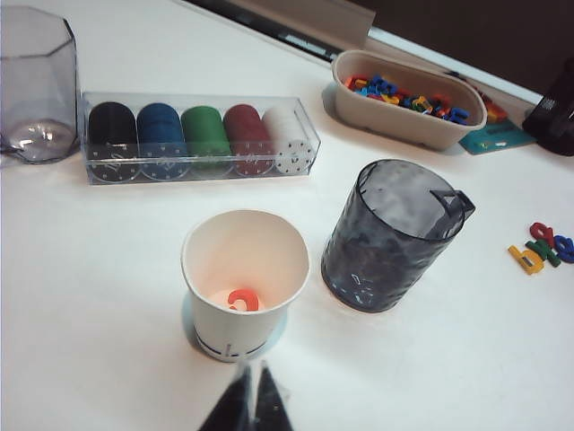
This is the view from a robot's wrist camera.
Pixel column 404, row 356 and pixel column 288, row 167: distance? Give it in cm.
19.9 cm or so.
Between pixel column 434, row 271 and pixel column 451, row 92, what's closest to the camera?
That would be pixel column 434, row 271.
How far off is pixel column 186, row 106 from whoever took this picture? Give it in cm.
I'd say 39.0 cm.
What is the true 3D distance from pixel column 451, row 92 to pixel column 434, row 271? Give it in cm.
About 27.5 cm.
What's the distance between pixel column 334, row 106 and pixel column 186, row 106? Give it in cm.
That's roughly 20.0 cm.
Are the camera and pixel column 63, row 302 separated by more than 14 cm?
Yes.
I'd like the distance from the camera to pixel column 404, row 356. Give it in cm.
I'd estimate 30.4 cm.
